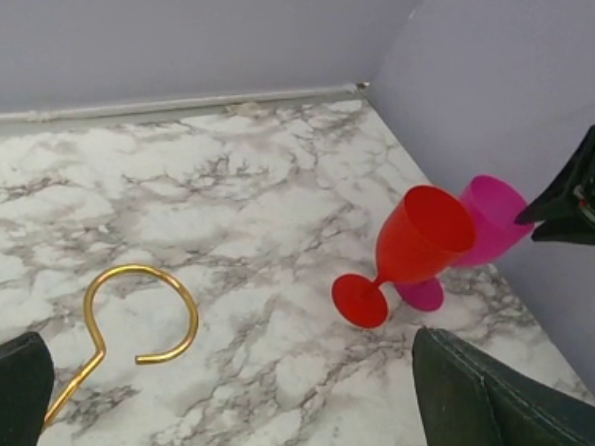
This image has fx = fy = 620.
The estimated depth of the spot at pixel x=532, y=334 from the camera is 83.5 cm.
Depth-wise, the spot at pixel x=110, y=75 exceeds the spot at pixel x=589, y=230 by 12.3 cm.
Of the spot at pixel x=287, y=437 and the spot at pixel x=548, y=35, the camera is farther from the spot at pixel x=548, y=35.
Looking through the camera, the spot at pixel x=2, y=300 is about 55.0 cm away.
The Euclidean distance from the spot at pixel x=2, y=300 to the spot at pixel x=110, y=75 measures 31.7 cm.
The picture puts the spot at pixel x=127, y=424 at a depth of 52.9 cm.
